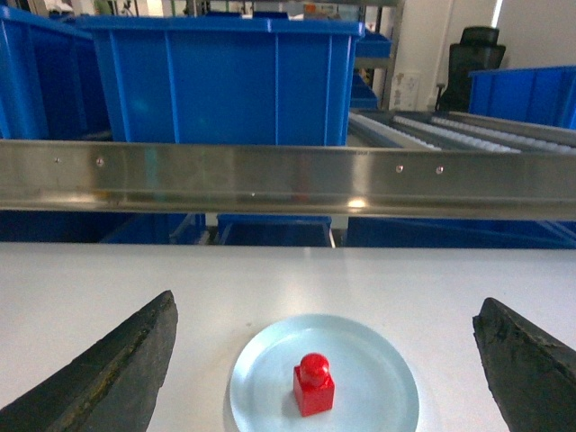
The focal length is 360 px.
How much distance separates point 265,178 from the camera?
0.499m

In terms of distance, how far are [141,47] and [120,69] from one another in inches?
1.60

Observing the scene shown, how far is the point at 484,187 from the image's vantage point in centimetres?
52.1

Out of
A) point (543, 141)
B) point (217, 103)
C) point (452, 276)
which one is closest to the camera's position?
point (217, 103)

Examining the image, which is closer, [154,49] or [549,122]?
[154,49]

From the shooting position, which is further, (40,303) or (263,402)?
(40,303)

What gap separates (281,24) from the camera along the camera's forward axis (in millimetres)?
424

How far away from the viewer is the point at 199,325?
438 millimetres

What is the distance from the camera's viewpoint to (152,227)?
0.962 m

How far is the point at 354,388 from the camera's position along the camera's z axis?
363 mm

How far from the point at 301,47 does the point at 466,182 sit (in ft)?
0.972

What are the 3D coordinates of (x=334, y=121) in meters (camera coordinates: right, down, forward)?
(0.053, -0.136, 0.478)

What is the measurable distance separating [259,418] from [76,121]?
526mm

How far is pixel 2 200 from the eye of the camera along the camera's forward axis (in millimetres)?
508

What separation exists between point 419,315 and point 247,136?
1.077ft

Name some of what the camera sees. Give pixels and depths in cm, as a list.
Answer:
- red one-stud block (314, 384): 32.4 cm
- light blue plate (378, 361): 39.2 cm

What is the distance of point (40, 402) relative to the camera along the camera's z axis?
0.061 m

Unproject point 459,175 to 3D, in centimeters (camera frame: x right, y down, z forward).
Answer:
(23.4, -6.7, 51.1)
